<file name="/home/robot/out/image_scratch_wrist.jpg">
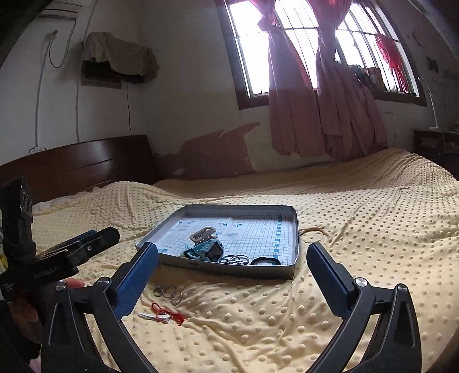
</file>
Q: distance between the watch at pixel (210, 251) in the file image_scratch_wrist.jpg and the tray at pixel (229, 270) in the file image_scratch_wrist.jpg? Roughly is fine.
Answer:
5 centimeters.
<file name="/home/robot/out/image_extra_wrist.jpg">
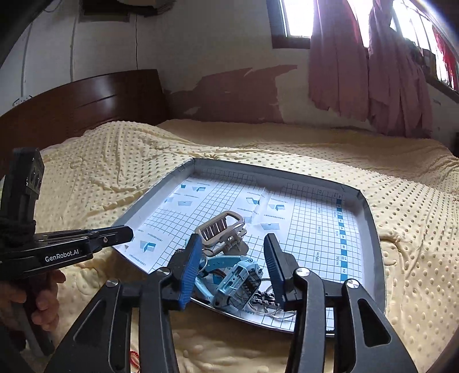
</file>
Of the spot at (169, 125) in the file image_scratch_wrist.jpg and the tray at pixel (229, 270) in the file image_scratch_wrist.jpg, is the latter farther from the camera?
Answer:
No.
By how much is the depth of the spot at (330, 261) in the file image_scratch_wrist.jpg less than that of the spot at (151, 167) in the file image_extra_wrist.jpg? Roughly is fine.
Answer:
33 centimeters.
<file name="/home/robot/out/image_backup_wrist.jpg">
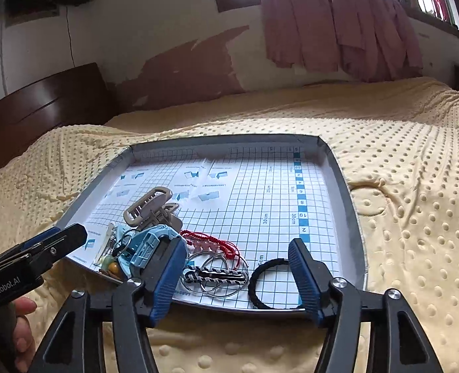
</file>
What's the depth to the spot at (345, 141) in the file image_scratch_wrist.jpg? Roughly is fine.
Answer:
99 centimeters.
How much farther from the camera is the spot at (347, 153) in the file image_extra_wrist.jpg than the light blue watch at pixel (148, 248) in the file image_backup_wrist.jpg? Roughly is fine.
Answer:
49 centimeters.
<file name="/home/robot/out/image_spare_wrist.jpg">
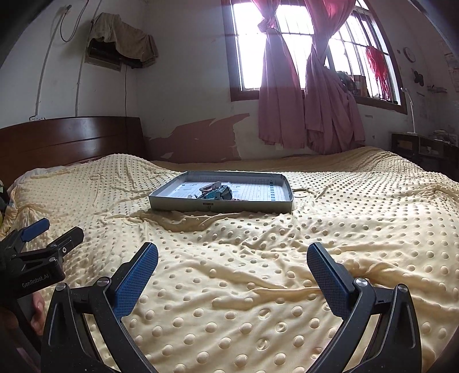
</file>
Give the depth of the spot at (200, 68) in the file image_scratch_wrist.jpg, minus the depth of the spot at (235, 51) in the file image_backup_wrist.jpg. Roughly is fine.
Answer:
27 centimeters.
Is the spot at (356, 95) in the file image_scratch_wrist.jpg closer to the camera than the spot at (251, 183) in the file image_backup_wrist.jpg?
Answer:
No.
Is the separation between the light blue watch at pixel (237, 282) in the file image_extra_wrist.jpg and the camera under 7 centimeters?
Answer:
No.
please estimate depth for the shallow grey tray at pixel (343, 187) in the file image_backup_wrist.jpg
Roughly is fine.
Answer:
19 centimeters.
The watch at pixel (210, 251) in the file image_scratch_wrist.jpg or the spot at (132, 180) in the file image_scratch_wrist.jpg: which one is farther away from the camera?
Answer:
The spot at (132, 180) in the file image_scratch_wrist.jpg.
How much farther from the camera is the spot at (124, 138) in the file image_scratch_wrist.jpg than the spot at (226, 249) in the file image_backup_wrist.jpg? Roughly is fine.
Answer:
97 centimeters.
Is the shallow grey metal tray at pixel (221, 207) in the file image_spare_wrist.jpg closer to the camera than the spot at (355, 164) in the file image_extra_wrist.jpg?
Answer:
Yes.
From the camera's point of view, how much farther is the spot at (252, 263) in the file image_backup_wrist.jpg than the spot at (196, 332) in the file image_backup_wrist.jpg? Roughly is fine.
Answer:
5 centimeters.
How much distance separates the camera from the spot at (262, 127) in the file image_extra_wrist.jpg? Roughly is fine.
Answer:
95 centimeters.
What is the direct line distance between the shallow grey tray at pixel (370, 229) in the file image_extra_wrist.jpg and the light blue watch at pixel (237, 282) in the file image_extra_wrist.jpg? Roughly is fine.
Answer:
21 centimeters.
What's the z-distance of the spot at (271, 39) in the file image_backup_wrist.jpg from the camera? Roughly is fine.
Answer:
79 centimeters.
